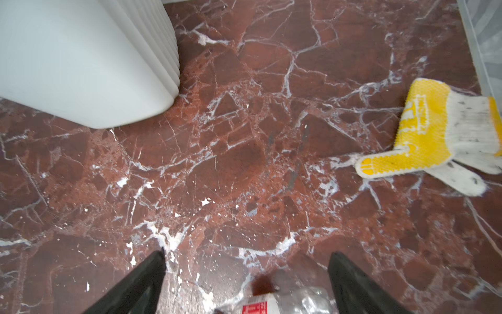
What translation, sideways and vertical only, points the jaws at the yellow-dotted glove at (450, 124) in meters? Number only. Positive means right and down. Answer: (+0.273, -0.020)
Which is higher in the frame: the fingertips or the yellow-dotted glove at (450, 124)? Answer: the yellow-dotted glove at (450, 124)
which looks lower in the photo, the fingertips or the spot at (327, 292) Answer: the spot at (327, 292)
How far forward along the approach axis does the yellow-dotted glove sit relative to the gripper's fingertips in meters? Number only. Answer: 0.161
